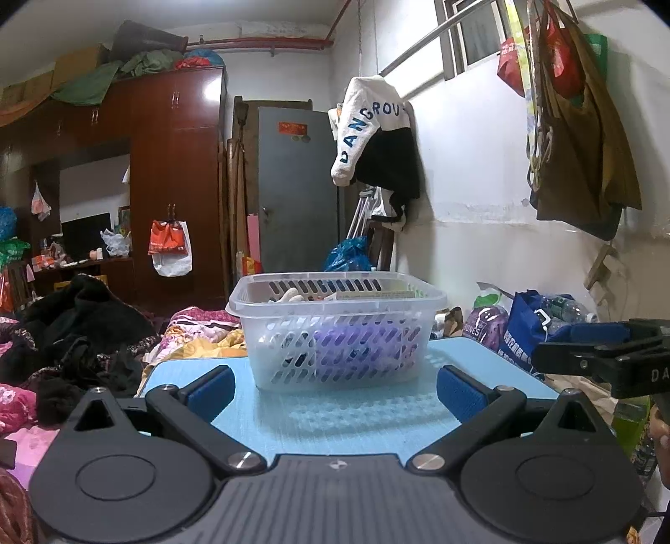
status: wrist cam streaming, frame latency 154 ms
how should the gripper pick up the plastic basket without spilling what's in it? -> Grip it firmly by the rim and keep it level while lifting.
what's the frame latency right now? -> The frame latency is 154 ms.
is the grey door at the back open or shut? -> The grey door looks shut.
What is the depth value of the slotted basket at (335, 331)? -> 0.39 meters
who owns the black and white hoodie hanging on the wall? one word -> Unknown
